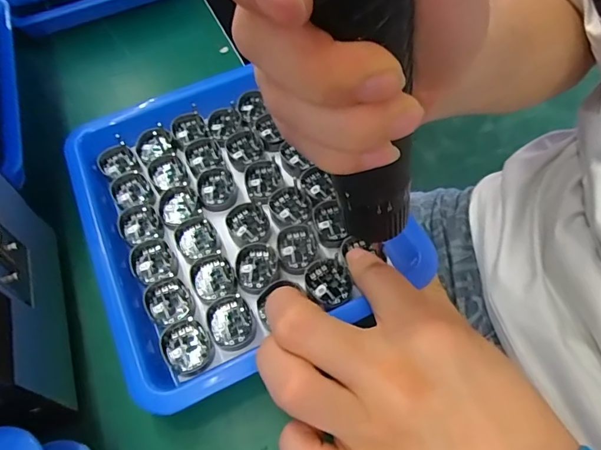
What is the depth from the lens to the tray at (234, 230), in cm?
28.2
